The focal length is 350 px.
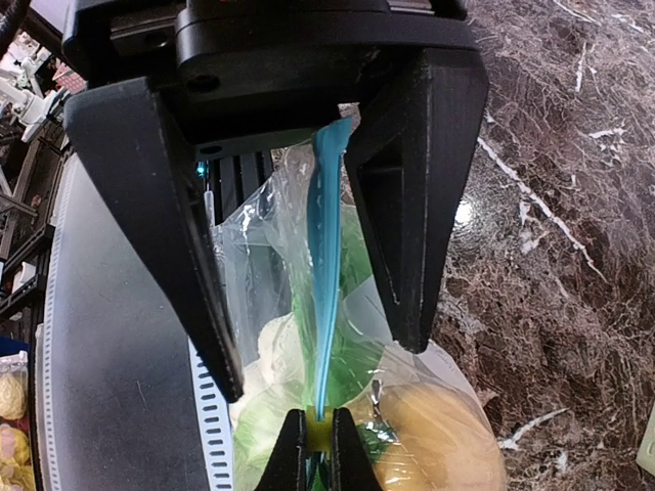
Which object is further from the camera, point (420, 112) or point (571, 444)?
point (571, 444)

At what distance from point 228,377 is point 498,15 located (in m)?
0.45

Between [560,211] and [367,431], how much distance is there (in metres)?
0.24

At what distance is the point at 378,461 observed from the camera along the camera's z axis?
0.287 ft

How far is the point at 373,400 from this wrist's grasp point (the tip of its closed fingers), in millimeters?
20

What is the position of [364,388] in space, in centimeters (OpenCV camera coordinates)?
(1.5, 4.6, 10.6)

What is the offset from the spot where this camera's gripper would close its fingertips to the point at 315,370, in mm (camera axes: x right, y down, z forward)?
(-1, -15, 5)

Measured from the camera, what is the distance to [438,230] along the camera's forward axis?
79 mm

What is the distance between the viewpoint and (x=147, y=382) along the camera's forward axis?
1.102 ft

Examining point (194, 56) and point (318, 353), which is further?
point (318, 353)

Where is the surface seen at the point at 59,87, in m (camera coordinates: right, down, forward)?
(-0.897, -0.552, 0.905)

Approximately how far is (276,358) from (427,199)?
80mm

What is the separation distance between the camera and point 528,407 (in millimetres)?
196

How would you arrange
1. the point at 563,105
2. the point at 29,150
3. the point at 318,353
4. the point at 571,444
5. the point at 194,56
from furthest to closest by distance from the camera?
the point at 29,150, the point at 563,105, the point at 571,444, the point at 318,353, the point at 194,56

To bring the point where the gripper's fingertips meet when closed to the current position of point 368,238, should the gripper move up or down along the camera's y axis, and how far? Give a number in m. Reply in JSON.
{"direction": "up", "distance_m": 0.054}

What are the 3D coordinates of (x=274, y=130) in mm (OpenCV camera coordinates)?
(-14, -37, 108)

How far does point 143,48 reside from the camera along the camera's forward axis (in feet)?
0.21

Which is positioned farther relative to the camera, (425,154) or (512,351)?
(512,351)

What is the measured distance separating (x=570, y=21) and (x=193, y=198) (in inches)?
17.76

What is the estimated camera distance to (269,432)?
0.377ft

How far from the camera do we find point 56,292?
1.601ft

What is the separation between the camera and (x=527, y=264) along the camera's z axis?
0.755 feet

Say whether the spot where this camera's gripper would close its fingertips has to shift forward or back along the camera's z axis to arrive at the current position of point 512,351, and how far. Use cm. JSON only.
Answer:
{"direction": "forward", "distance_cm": 12.1}

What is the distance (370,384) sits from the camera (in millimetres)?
107

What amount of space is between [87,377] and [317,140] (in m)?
0.47

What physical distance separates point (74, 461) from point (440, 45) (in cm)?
58.7

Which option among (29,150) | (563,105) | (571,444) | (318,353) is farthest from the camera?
(29,150)
